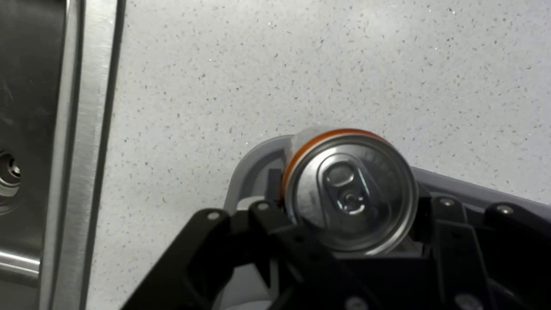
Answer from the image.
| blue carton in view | N. |
